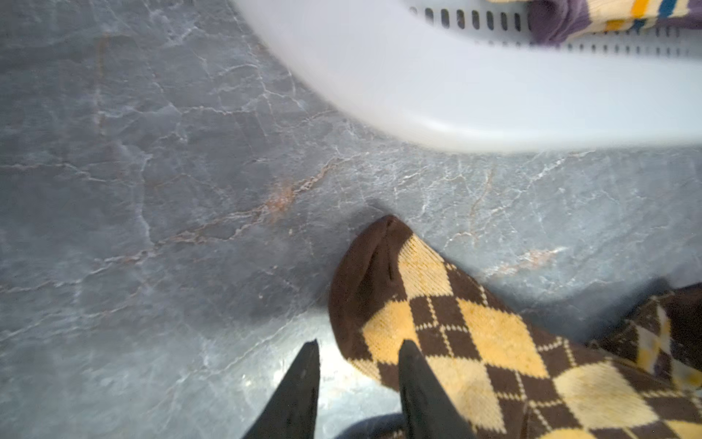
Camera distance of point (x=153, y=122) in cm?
11.6 centimeters
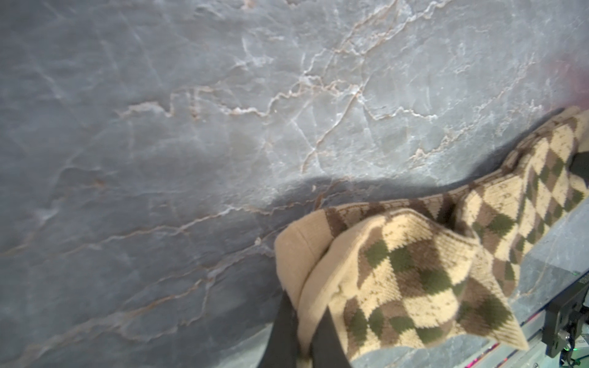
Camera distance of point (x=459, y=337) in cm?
17.1 centimeters
